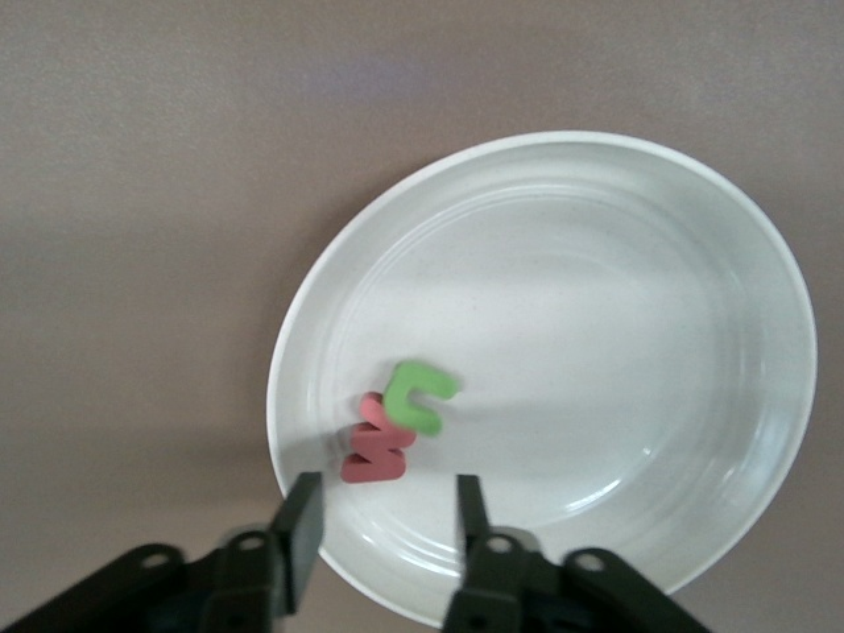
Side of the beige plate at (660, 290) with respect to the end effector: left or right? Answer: right
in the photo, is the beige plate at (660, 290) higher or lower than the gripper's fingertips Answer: higher
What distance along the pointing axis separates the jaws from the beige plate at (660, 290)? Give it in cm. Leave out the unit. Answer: 3.1
